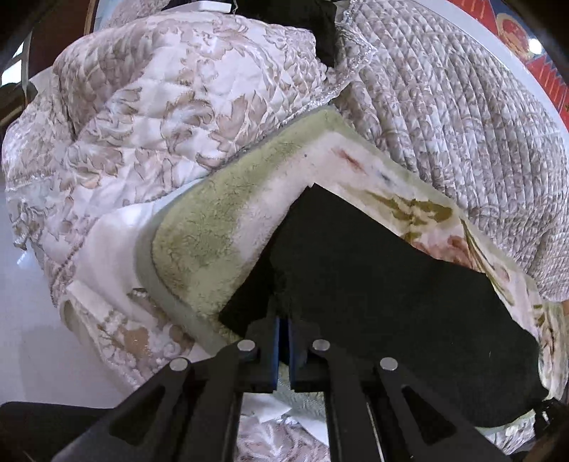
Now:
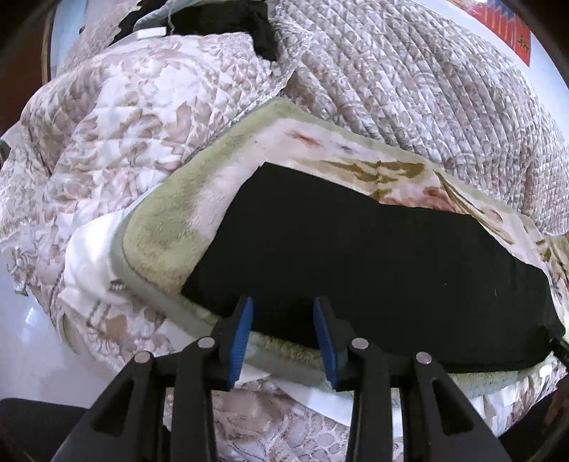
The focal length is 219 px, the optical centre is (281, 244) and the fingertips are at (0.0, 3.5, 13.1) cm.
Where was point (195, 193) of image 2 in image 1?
[240, 204]
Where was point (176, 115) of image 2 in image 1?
[231, 107]
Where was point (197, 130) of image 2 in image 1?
[248, 128]
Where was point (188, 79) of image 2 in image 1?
[250, 69]
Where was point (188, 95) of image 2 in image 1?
[247, 87]
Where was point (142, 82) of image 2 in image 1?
[202, 62]
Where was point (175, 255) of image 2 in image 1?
[213, 276]
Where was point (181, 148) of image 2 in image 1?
[228, 144]
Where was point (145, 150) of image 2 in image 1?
[189, 138]
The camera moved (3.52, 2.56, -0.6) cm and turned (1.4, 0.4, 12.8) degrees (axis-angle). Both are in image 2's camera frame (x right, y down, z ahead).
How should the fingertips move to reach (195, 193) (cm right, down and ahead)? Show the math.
Match in image 1: (240, 204)
Lens distortion: too large to triangulate
Estimated depth ≈ 18.0 cm
Right of the camera ≈ -7.6 cm
Down from the camera ≈ -4.5 cm
Offset = (right, down, depth) - fingertips = (-7.6, -4.5, 18.0) - (0.0, 3.5, 13.1) = (-7.6, -8.0, 4.9) cm
Between the fingers? no
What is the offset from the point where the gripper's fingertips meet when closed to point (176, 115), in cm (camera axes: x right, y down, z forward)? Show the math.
Match in image 1: (231, 107)
Lens distortion: too large to triangulate
Estimated depth ≈ 18.4 cm
Right of the camera ≈ -11.2 cm
Down from the camera ≈ -13.8 cm
Offset = (right, down, depth) - fingertips = (-11.2, -13.8, 18.4) - (0.0, 3.5, 13.1) = (-11.2, -17.3, 5.3) cm
Between the fingers? no
